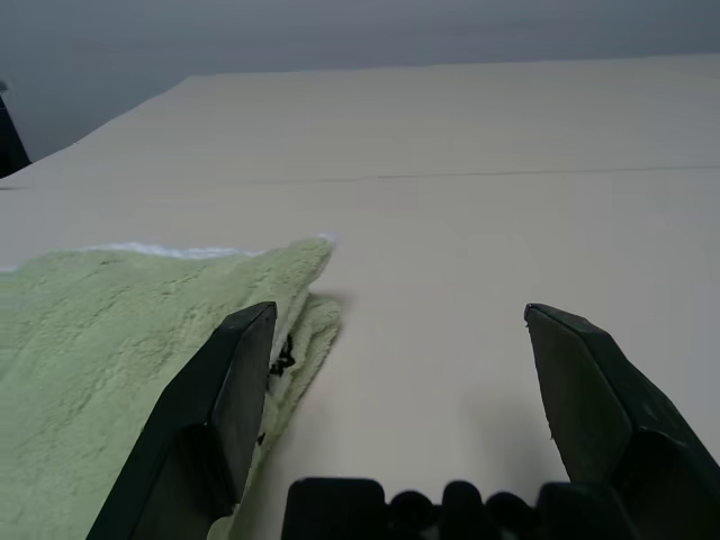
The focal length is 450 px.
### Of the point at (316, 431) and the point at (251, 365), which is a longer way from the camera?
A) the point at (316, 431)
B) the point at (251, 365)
A

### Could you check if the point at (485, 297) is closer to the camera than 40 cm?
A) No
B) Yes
B

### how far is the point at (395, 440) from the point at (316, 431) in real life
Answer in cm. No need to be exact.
3 cm

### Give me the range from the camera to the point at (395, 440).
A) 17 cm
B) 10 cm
A

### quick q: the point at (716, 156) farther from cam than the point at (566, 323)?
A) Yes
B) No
A

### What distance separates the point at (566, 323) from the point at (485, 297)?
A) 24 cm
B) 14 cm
B

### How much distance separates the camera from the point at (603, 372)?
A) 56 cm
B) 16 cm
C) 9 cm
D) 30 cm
C

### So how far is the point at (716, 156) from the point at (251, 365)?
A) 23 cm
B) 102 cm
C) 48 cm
C

